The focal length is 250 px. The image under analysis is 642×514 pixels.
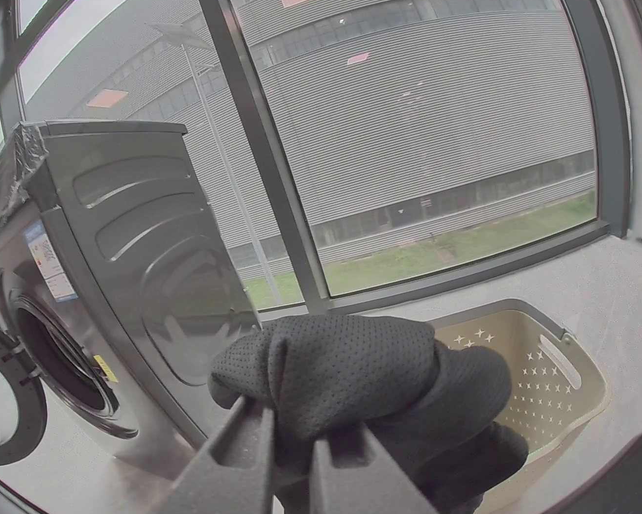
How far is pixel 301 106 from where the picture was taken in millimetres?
804

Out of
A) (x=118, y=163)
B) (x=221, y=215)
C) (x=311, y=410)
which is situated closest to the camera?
(x=311, y=410)

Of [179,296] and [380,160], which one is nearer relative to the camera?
[179,296]

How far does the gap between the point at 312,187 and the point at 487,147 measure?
0.700 m

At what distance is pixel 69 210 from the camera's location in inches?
8.82

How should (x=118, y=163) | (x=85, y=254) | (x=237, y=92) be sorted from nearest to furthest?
(x=85, y=254)
(x=118, y=163)
(x=237, y=92)

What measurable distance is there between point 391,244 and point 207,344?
0.791 meters

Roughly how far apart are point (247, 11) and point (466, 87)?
0.836m

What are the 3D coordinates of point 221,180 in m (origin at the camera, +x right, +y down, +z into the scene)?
(-0.380, -0.295, 0.904)

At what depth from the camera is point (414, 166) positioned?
0.889 m

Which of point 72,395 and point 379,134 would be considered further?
point 379,134

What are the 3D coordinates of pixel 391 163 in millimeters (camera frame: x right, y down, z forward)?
(262, -336, 886)

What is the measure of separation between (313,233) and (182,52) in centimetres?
87.7

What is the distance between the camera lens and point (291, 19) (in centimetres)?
65.7

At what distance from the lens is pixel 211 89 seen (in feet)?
2.449

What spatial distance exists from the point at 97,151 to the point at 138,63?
82.7 cm

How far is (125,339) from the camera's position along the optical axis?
281 millimetres

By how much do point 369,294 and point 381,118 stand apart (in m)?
0.684

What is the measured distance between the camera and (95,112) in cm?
76.4

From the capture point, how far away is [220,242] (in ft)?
1.928

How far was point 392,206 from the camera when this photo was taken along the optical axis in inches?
37.71

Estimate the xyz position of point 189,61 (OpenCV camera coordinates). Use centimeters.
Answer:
(-46.4, -71.7, 69.4)

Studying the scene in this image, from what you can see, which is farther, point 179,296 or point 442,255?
point 442,255
